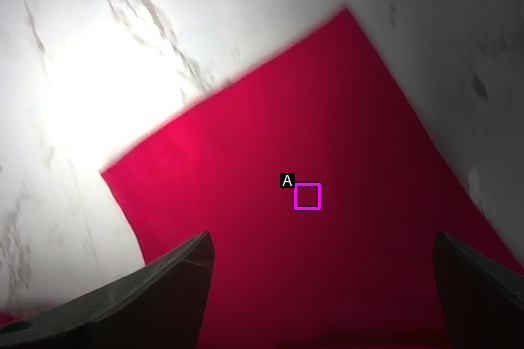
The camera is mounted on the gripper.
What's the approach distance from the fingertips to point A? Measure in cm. 6.4
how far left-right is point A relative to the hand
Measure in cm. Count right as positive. -0.8
